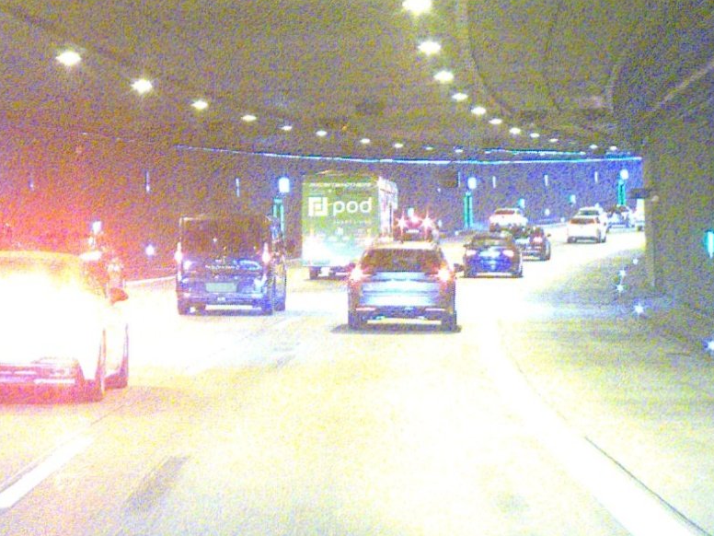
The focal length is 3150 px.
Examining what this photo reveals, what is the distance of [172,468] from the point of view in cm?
2079

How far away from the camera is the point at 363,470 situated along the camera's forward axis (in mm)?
20711

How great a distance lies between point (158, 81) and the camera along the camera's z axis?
67927 mm

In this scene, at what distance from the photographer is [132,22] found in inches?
2051

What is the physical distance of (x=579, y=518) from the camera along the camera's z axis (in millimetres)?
17346

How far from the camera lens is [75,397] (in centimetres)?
2975

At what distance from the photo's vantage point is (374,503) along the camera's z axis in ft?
59.7

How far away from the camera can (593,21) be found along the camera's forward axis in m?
54.7
